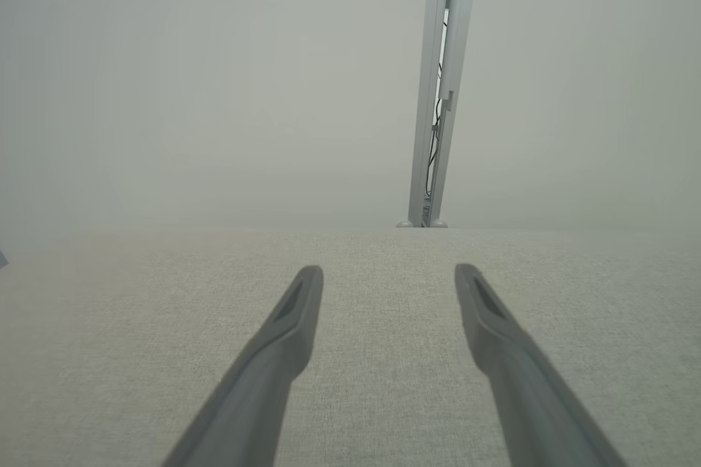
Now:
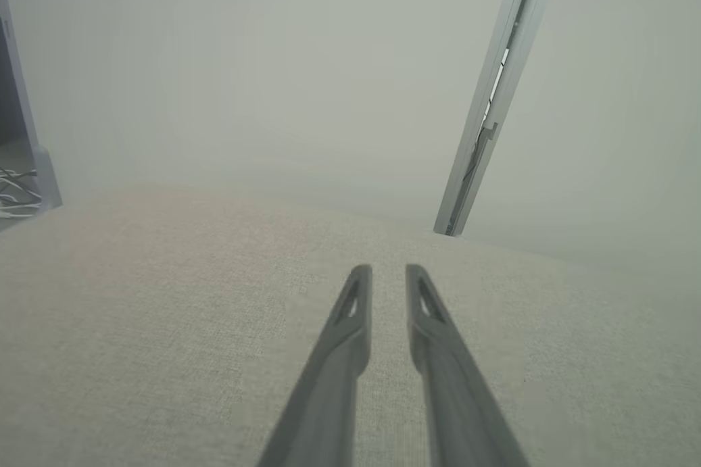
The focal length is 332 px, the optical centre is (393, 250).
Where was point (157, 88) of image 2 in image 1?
[75, 126]
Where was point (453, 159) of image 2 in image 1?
[414, 140]
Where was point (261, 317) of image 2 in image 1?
[185, 391]
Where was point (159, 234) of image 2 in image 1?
[68, 302]
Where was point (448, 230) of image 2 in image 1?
[424, 217]
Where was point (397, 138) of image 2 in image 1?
[347, 128]
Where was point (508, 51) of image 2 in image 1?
[448, 10]
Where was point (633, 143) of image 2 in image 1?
[602, 86]
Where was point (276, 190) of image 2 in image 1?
[230, 210]
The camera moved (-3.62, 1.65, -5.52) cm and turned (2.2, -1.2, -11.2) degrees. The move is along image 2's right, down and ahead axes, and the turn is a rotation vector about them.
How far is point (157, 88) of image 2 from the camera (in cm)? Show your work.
Same point in image 1: (75, 126)
Lens distortion: too large to triangulate
Estimated depth ≈ 65.0 cm
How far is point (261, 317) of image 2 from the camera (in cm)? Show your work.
Same point in image 1: (185, 391)
Lens distortion: small
With the camera's turn undone = (185, 391) rotated by (-2.2, 1.2, 11.2) degrees = (167, 361)
Disparity in x = 167 - 261 = -94 px
Pixels from centre = 167 - 393 = -226 px
Depth = (focal length × move right - pixels from centre × move ahead) / disparity = (332 × (-3.62) - (-226) × (-5.52)) / (-94) = (-1201.84 - 1247.52) / (-94) = -2449.36 / (-94) = 26.1 cm
